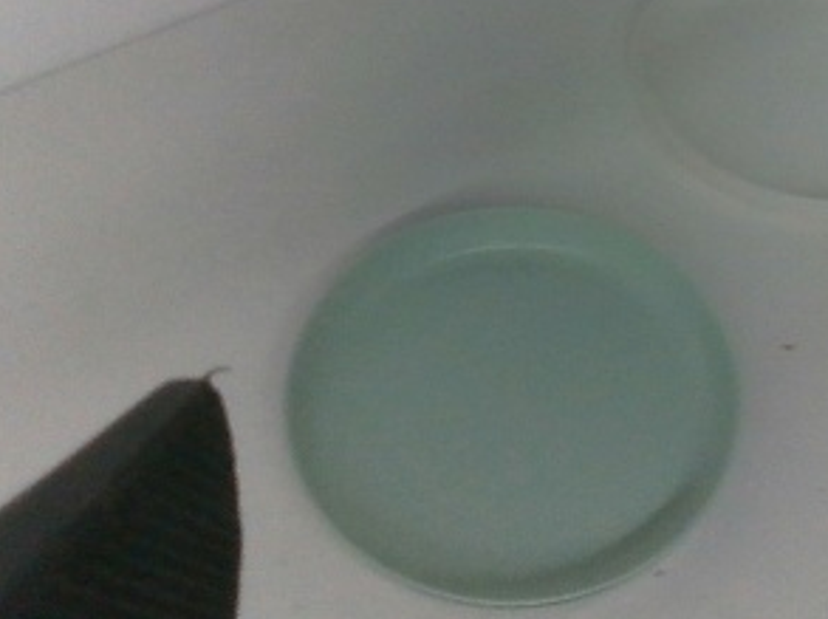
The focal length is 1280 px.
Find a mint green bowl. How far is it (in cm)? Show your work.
Location: (515, 397)
Edge pixels: (347, 272), (673, 533)
Apparent size = √((673 - 347)² + (533 - 272)²) = 418 px
True size ≈ 18.3 cm
Depth = focal length × true size / apparent size = 1280 × 18.3 / 418 = 56.0 cm
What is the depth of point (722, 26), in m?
0.71
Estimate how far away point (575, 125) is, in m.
0.66
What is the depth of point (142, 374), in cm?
54.4
